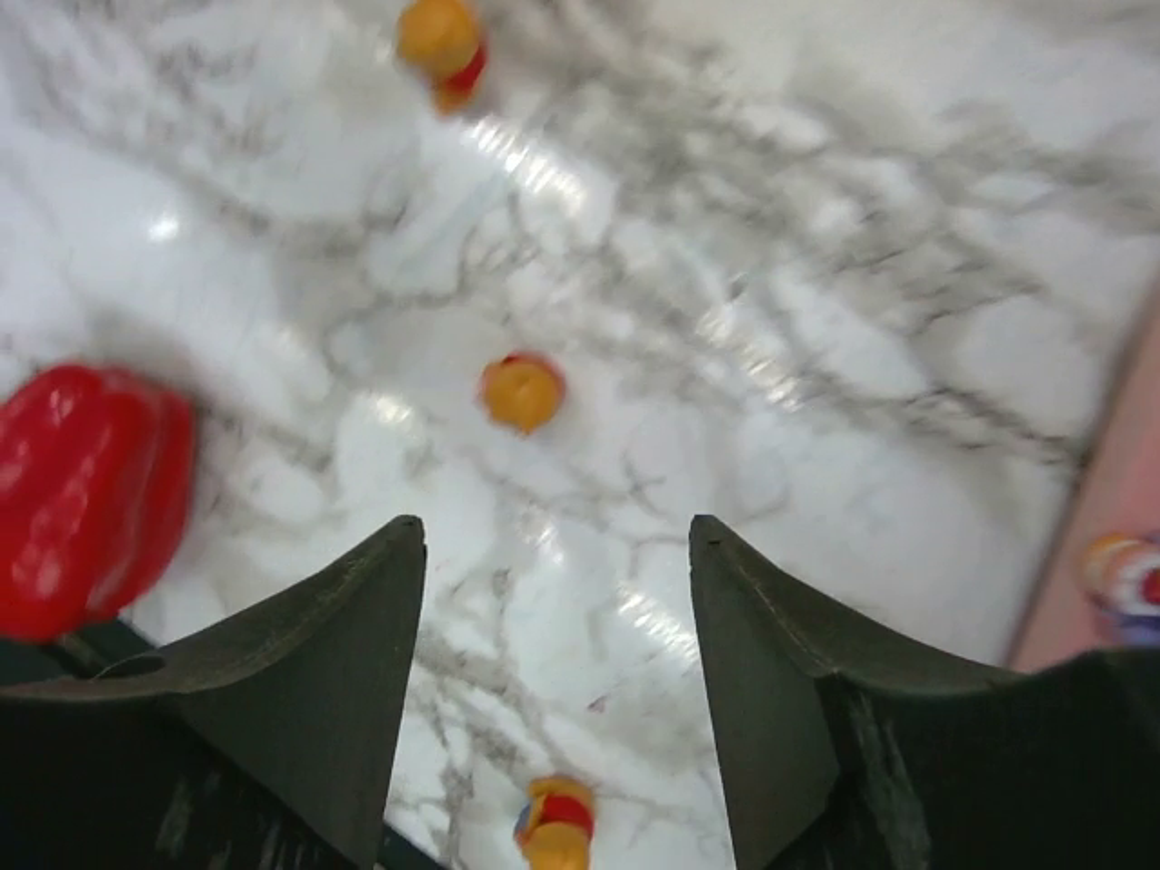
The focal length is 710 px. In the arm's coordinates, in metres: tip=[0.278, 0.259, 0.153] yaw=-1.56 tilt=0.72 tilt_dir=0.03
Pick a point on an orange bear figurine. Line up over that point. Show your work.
Orange bear figurine: pixel (557, 820)
Spot straight below the gripper: (574, 435)
Gap right in the picture ~ -0.009 m
Gap up in the picture ~ -0.157 m
Picture right, in the arm's axes = (cos(yaw), sin(yaw)) = (cos(-1.56), sin(-1.56)) = (0.011, -1.000)
Picture up, in the arm's axes = (-sin(yaw), cos(yaw)) = (1.000, 0.011)
Move = gap right * picture right + gap up * picture up = -0.009 * (0.011, -1.000) + (-0.157) * (1.000, 0.011) = (-0.157, 0.007) m
New position = tip + move = (0.278, 0.259) + (-0.157, 0.007) = (0.121, 0.266) m
Distance to move = sqrt((-0.157)**2 + 0.007**2) = 0.157 m
Lined up to begin with (within 0.02 m)? 0.157 >= 0.02, so no
